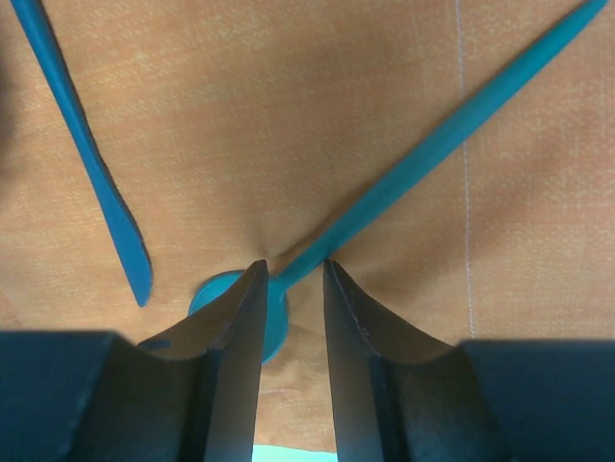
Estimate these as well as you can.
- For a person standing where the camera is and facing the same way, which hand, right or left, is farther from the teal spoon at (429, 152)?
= left
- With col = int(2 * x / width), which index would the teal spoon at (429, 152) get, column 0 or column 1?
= column 1
